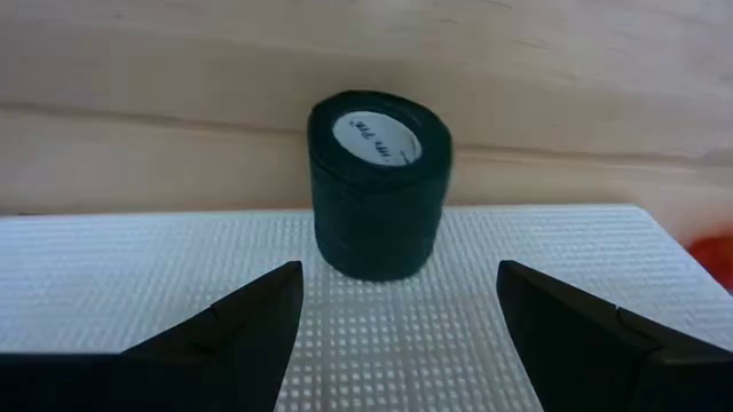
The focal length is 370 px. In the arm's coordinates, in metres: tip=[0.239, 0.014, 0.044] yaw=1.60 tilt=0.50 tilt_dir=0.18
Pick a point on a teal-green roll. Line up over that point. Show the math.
Teal-green roll: pixel (379, 185)
Where the gripper would land: (398, 243)
Offset right in the image: about -0.006 m
Offset up in the image: about 0.024 m
Image right, in the arm's axes = (cos(yaw), sin(yaw)) = (cos(1.60), sin(1.60)) = (-0.029, 1.000)
Image up, in the arm's axes = (-sin(yaw), cos(yaw)) = (-1.000, -0.029)
Move = offset right * image right + offset up * image up = -0.006 * (-0.029, 1.000) + 0.024 * (-1.000, -0.029) = (-0.024, -0.007) m
Goal = tip + move = (0.239, 0.014) + (-0.024, -0.007) = (0.215, 0.007) m
Distance to move = sqrt((-0.024)^2 + (-0.007)^2) = 0.025 m
Already lined up (within 0.02 m)? 0.025 >= 0.02, so no
